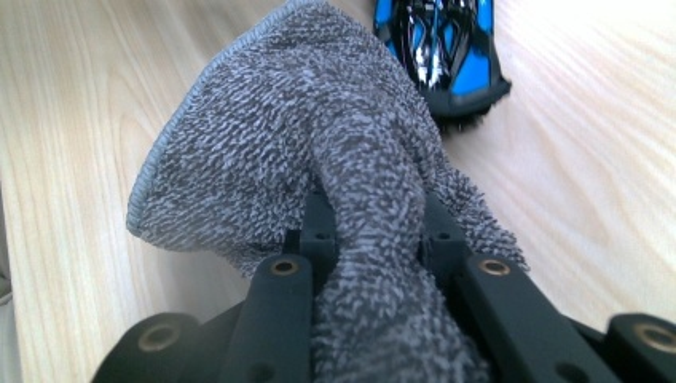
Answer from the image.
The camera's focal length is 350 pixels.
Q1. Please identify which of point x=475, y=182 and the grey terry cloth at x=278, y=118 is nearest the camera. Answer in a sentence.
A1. Measured from the camera, the closer of point x=475, y=182 and the grey terry cloth at x=278, y=118 is the grey terry cloth at x=278, y=118.

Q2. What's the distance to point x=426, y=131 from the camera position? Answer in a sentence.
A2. From the lens, point x=426, y=131 is about 10.0 cm away.

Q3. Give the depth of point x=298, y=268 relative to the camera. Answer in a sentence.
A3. From the viewpoint of this photo, point x=298, y=268 is 6.5 cm away.

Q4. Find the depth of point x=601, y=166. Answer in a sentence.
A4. The depth of point x=601, y=166 is 16.5 cm.

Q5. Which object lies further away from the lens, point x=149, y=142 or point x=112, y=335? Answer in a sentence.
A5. Measured from the camera, the farther of point x=149, y=142 and point x=112, y=335 is point x=149, y=142.

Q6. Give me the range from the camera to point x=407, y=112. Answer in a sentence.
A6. Seen from the camera, point x=407, y=112 lies at a depth of 9.6 cm.

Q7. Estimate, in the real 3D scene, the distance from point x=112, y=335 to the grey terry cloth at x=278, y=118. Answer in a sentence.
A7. Going straight from point x=112, y=335 to the grey terry cloth at x=278, y=118 covers 12.9 cm.

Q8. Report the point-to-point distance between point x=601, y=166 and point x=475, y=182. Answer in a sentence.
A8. Going straight from point x=601, y=166 to point x=475, y=182 covers 6.1 cm.

